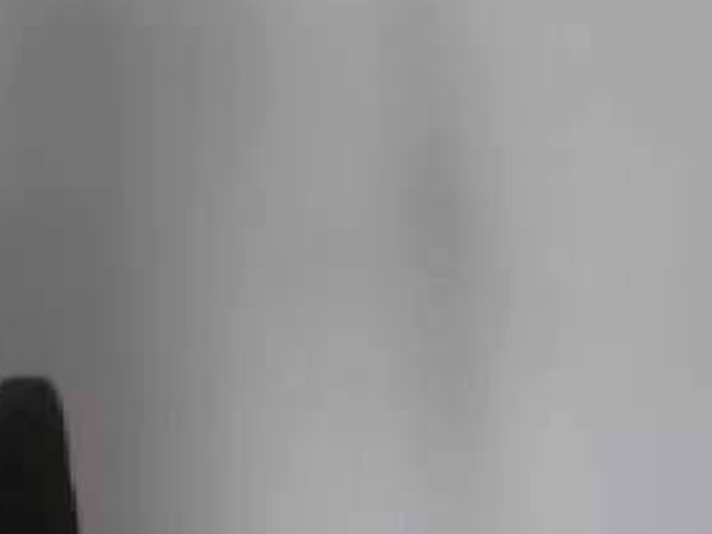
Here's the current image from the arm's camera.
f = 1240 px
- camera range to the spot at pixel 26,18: 32.1 centimeters
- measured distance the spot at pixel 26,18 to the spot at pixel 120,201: 5.3 centimeters
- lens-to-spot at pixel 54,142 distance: 32.0 centimeters
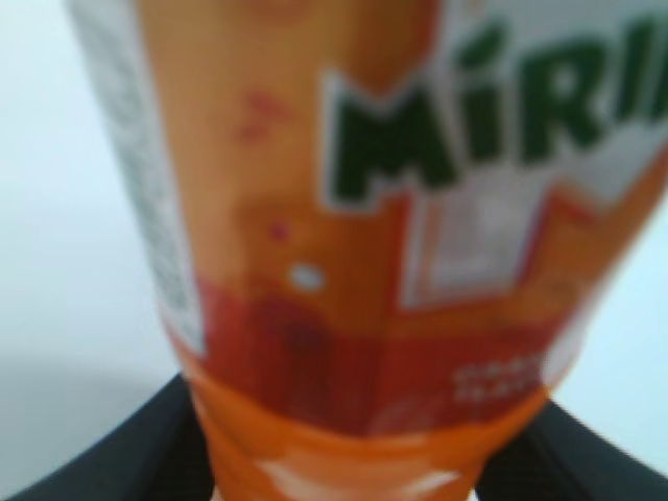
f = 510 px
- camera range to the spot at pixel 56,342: 17.3 centimeters
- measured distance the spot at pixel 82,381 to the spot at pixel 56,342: 2.0 centimeters
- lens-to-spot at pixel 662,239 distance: 21.1 centimeters
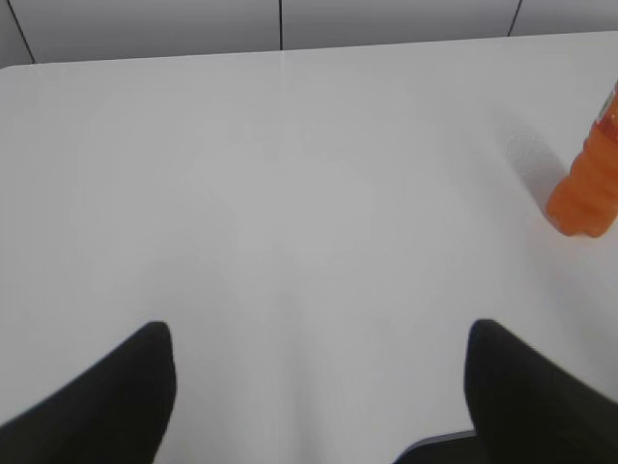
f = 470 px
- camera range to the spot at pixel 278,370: 36.8 centimeters
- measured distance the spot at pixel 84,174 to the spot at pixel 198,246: 17.2 centimeters
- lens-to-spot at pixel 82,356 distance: 37.5 centimeters
